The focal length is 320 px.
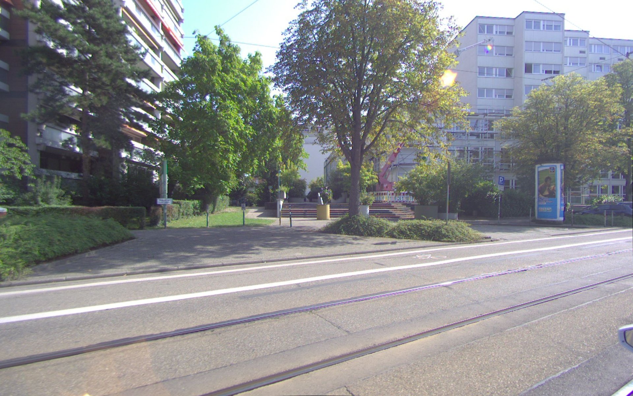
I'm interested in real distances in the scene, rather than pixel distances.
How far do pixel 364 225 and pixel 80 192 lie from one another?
16549 mm

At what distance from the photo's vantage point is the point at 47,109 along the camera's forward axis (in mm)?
15655

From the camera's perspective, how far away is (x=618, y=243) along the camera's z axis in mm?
11194

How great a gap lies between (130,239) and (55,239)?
9.87 feet

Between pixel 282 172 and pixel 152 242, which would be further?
pixel 282 172

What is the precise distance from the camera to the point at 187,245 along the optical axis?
956cm

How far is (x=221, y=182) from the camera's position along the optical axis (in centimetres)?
2183

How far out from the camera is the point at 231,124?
2031 centimetres

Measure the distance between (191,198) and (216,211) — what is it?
2.91 meters

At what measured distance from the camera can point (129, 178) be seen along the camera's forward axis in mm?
18948

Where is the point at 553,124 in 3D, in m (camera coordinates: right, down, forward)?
(15.63, -4.85, 21.62)

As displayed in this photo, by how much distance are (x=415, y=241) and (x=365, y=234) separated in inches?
80.1

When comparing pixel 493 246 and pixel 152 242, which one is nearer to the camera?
pixel 152 242

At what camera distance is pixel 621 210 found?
2594 centimetres

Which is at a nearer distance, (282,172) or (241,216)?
(241,216)

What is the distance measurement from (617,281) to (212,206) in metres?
23.0

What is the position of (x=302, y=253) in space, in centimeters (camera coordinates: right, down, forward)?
(-46, 142, 896)

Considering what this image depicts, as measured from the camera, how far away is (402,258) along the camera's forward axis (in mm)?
8309

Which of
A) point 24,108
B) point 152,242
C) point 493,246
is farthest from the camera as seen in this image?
point 24,108

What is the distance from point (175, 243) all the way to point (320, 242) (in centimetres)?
453

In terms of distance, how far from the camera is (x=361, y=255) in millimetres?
8809

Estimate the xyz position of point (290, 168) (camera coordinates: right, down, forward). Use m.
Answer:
(-2.84, -3.13, 33.14)

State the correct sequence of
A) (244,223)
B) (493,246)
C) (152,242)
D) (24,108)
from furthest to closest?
(24,108) → (244,223) → (493,246) → (152,242)
